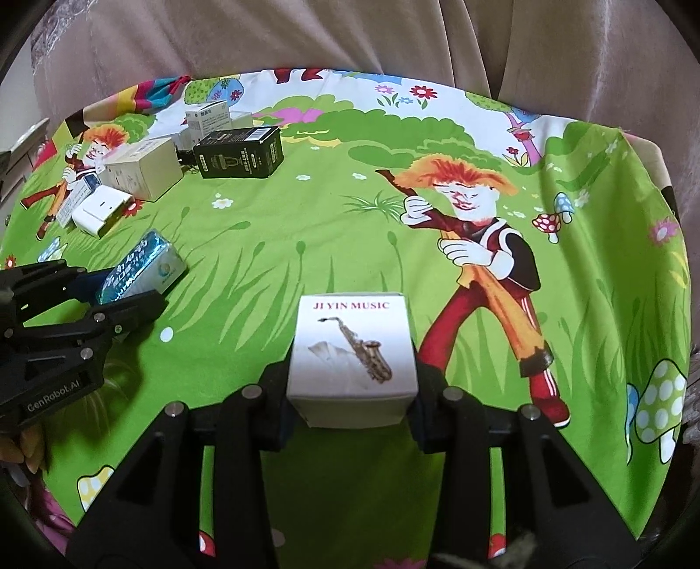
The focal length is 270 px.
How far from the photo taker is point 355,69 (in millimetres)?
374

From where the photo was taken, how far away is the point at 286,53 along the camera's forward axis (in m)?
0.356

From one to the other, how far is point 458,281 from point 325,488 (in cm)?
13.4

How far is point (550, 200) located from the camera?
0.207 metres

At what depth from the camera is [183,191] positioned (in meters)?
0.224

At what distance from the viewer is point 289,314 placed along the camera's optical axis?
0.140 metres

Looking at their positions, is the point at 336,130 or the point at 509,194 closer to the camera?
the point at 509,194

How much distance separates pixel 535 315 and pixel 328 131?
306 millimetres

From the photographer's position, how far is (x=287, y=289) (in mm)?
150

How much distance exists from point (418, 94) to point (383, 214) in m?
0.292

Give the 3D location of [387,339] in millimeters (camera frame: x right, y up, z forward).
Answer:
(11, -22, 87)

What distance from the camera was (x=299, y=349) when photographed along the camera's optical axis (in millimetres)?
84

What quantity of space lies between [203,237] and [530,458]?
0.219m

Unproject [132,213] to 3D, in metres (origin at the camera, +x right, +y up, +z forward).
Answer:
(-0.232, 0.062, 0.205)

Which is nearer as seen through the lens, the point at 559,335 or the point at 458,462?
the point at 458,462

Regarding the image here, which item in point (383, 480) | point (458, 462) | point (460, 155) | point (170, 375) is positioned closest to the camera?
point (458, 462)

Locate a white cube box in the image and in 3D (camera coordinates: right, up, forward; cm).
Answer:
(352, 350), at (0.0, -2.5, 8.4)

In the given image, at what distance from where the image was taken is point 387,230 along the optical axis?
183mm
